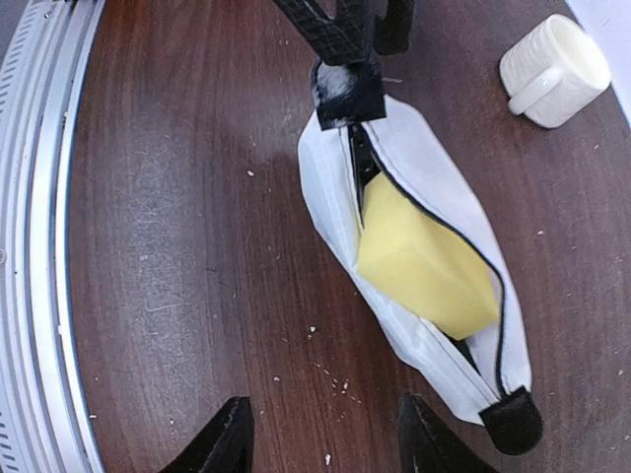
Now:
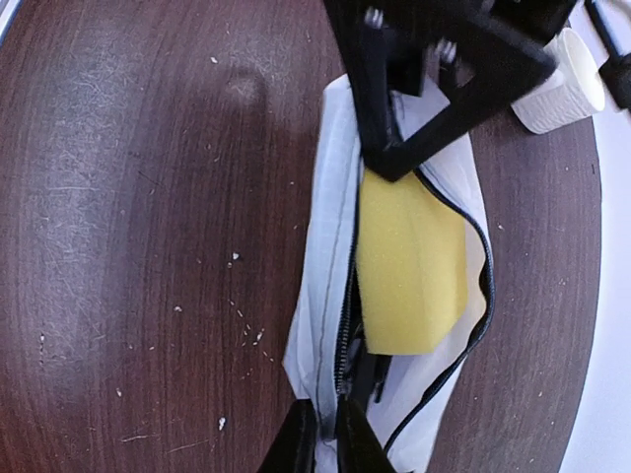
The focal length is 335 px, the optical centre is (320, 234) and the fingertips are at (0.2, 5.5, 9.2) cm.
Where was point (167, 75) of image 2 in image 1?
[217, 198]
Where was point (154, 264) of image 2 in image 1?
[250, 350]
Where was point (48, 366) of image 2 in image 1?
[180, 441]
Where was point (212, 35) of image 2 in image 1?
[242, 151]
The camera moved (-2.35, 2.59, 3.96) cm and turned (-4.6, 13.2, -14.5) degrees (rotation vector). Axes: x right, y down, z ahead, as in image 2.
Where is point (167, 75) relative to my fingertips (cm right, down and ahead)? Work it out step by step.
In image 1: (217, 198)
Lens distortion: too large to triangulate
Estimated depth ≈ 17.0 cm
Right of the camera ≈ -9.2 cm
Down from the camera ≈ -9.5 cm
Offset = (right, down, depth) - fingertips = (-9.2, -9.5, 17.0) - (0.2, 5.5, 9.2) = (-9.4, -15.0, 7.8) cm
Between the fingers? no
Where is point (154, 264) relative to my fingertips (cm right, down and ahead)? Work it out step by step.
In image 1: (250, 350)
Lens distortion: too large to triangulate
Estimated depth ≈ 16.7 cm
Right of the camera ≈ -9.1 cm
Down from the camera ≈ 1.7 cm
Offset = (right, down, depth) - fingertips = (-9.1, 1.7, 16.7) - (0.2, 5.5, 9.2) = (-9.3, -3.8, 7.5) cm
Between the fingers? no
